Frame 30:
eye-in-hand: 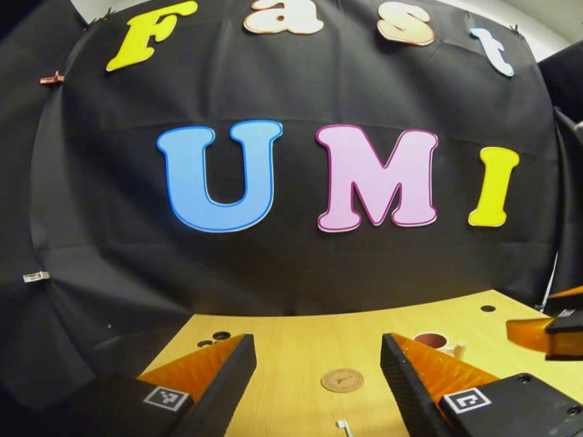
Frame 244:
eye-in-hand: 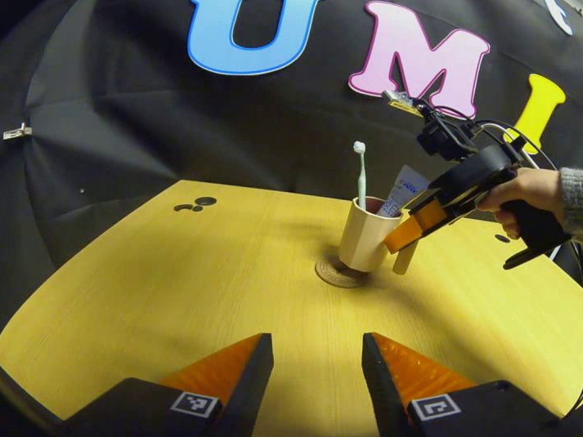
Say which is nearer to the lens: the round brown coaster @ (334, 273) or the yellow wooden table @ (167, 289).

The yellow wooden table

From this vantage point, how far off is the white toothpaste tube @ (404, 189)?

13.2 inches

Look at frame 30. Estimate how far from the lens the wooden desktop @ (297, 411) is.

14.6 inches

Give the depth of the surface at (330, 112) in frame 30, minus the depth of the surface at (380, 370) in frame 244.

20.7 inches

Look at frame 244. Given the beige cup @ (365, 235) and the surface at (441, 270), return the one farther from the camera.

The surface at (441, 270)

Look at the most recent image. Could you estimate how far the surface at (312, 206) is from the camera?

26.6 inches

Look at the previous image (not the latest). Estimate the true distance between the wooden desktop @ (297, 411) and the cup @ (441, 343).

12.9 inches

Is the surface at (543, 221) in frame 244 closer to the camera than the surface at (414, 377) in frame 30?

No

